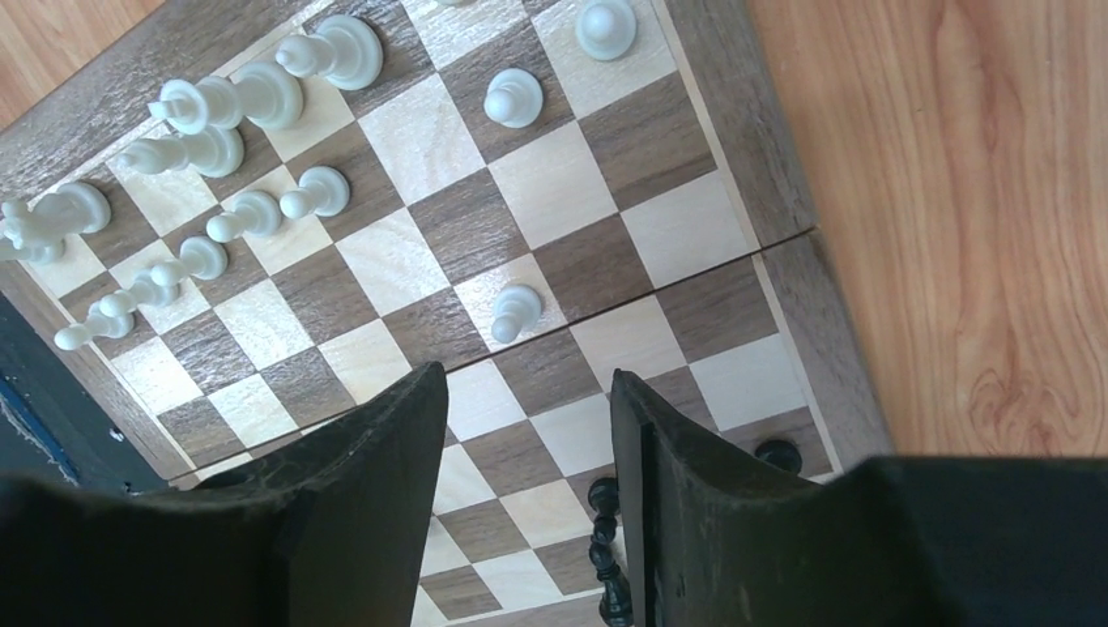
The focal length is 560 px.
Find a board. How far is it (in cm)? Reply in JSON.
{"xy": [732, 118], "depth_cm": 15.4}
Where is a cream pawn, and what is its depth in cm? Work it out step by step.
Location: (516, 312)
Endpoints: (493, 303), (536, 325)
Size in the image = sqrt((536 - 493)**2 + (325 - 303)**2) = 48 px
Physical size ~ 1.6 cm
Distance from the camera = focal length * physical size / size in the image = 560 * 1.6 / 48 = 18.7 cm
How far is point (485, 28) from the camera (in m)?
0.155
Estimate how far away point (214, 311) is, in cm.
21.0
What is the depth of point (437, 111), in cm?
16.7
